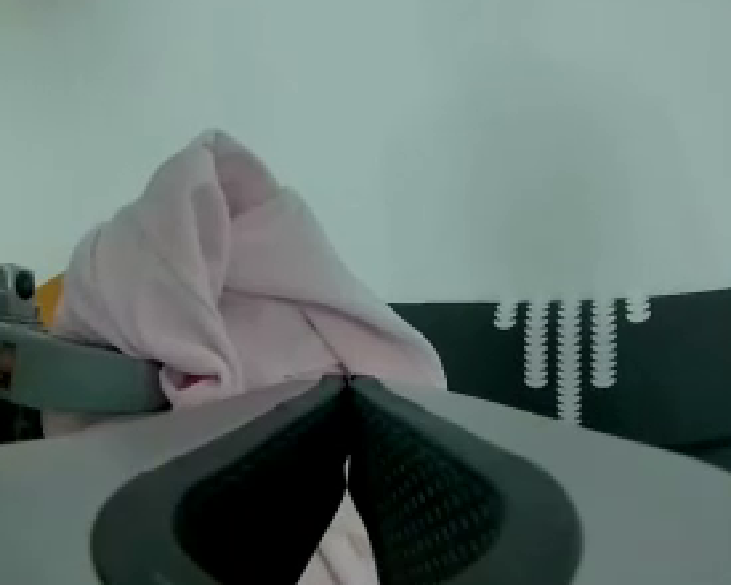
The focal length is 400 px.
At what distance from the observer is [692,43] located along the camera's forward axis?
484mm

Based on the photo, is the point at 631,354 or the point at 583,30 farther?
the point at 631,354

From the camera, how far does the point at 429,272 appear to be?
943mm

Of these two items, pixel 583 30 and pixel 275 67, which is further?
pixel 275 67

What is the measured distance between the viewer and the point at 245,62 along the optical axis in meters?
0.921

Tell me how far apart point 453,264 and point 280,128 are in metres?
0.556

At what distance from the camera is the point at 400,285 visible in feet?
3.278

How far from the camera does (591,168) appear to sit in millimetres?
672

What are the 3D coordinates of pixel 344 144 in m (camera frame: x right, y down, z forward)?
(-0.049, -0.344, 0.896)

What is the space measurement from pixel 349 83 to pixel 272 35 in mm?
266

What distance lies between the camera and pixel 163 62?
106.5cm

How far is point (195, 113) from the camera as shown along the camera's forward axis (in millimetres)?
1085

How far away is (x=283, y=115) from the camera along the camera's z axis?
36.99 inches

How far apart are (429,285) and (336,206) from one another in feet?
0.985

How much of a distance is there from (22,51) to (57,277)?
1.001 m

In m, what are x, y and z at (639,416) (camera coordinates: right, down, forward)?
(0.528, 0.267, 0.730)

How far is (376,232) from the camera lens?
0.963 meters

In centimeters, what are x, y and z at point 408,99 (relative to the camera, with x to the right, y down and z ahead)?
(9.5, -40.1, 77.4)

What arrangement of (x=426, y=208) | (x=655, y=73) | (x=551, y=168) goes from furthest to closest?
(x=426, y=208), (x=551, y=168), (x=655, y=73)

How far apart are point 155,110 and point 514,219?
1.197 meters

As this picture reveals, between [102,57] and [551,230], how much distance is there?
5.530ft

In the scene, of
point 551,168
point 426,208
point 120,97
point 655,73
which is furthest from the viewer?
point 120,97

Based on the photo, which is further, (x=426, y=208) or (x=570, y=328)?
(x=426, y=208)
